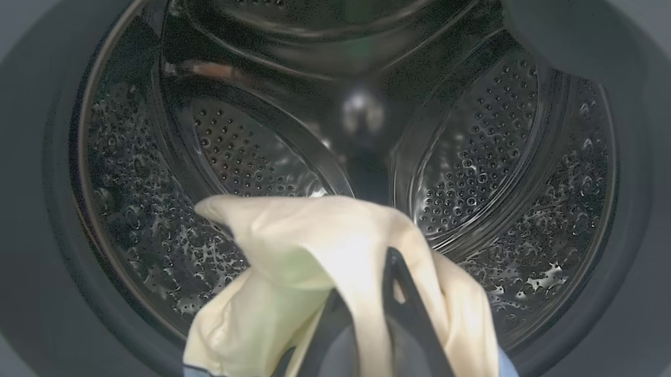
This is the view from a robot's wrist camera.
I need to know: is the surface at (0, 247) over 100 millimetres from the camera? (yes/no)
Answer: yes
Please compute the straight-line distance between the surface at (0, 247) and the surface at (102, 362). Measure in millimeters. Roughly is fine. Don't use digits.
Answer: eighty-six millimetres
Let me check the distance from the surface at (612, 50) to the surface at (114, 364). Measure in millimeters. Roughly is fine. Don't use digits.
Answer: two hundred seventy-four millimetres
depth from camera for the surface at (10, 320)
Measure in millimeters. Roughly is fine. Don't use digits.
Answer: one hundred sixty-three millimetres
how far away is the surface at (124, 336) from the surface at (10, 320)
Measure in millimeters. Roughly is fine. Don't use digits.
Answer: eighty-two millimetres
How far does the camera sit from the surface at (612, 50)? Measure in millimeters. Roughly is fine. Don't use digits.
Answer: eighty-four millimetres
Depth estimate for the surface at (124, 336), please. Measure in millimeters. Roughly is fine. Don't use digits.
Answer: two hundred thirty-six millimetres
